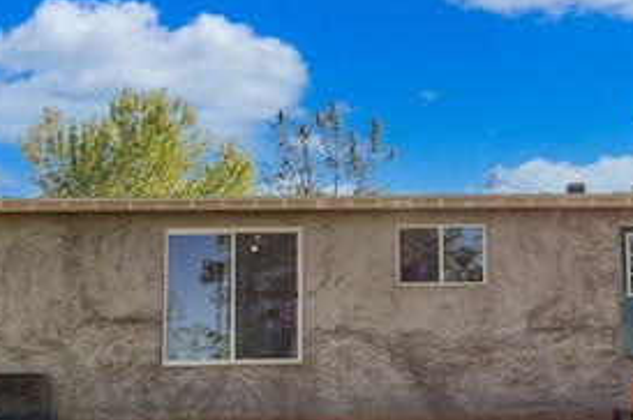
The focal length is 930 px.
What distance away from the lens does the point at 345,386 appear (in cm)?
991

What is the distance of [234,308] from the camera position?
10.1 meters

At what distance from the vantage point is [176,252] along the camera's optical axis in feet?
33.4

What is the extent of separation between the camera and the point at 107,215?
10196 mm

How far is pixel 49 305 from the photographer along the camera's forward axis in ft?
33.0

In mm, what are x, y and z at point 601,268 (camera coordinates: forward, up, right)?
(10144, -646, 3110)

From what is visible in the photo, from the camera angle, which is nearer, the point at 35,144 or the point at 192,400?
the point at 192,400

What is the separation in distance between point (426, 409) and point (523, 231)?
2196 millimetres

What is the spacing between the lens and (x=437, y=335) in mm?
10012

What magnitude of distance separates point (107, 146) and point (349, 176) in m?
8.73

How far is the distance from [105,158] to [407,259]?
24661mm

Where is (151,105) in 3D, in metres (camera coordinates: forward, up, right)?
(33.40, 3.74, -5.90)

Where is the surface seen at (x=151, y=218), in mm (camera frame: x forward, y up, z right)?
(10149, -93, -1798)

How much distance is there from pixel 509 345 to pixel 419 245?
4.73 feet

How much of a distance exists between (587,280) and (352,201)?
2.72 metres

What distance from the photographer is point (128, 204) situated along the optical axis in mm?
9910

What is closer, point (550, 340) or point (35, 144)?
point (550, 340)

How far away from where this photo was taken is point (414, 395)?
32.5ft

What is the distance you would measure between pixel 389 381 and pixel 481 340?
109 cm

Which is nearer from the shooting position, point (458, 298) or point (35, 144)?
point (458, 298)

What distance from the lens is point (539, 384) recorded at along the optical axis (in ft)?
32.7
